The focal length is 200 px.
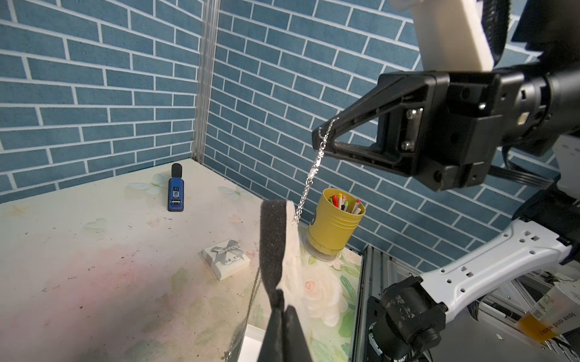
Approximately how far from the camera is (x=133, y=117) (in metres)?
0.568

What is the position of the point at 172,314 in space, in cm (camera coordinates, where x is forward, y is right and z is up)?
(33.1, -18.2, -18.3)

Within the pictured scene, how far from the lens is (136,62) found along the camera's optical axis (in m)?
0.520

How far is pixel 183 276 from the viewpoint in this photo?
15.23 inches

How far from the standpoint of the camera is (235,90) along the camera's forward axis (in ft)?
2.266

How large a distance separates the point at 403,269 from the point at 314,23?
0.700 meters

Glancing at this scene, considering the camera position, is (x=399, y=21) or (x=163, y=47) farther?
(x=163, y=47)

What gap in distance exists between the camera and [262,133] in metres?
0.700

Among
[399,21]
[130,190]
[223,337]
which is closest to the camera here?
[223,337]

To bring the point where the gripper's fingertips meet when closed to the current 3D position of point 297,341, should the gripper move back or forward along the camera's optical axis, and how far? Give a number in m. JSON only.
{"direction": "back", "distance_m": 0.025}

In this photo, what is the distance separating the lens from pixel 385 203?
604 millimetres

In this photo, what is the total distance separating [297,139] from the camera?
65.7 centimetres

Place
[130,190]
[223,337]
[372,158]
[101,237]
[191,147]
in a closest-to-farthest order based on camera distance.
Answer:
1. [372,158]
2. [223,337]
3. [101,237]
4. [130,190]
5. [191,147]

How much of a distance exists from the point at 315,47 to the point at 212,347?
2.200 feet

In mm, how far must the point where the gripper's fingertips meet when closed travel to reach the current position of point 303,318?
11

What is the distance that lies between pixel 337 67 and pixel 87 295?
0.689 m

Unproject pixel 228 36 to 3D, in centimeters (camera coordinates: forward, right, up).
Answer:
(64.1, -17.3, 46.7)

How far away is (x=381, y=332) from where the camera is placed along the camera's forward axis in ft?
1.243

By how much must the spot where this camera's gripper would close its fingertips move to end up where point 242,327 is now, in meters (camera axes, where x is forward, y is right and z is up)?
(0.253, -0.071, -0.163)

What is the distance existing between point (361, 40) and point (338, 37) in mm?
58

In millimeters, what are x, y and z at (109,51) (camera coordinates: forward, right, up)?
(464, -396, 305)

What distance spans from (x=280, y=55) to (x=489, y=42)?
1.870ft

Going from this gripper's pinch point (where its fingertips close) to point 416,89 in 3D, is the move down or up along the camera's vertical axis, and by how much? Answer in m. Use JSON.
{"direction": "up", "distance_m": 0.116}

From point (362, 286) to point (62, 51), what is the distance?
31.79 inches

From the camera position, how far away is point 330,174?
2.120 ft

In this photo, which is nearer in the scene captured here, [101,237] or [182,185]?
[101,237]

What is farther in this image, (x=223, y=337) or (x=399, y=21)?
(x=399, y=21)
